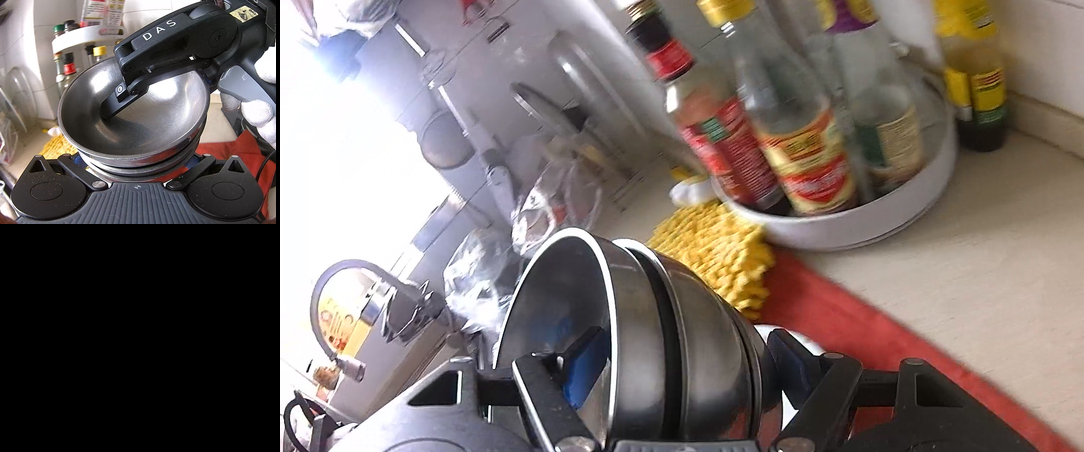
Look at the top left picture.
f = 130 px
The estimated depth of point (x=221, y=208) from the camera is 0.04 m.
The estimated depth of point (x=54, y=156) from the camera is 0.30 m.
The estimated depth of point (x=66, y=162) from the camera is 0.08 m.
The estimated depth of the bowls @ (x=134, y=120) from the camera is 0.14 m.
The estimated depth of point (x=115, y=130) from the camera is 0.13 m.
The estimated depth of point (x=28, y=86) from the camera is 0.32 m.
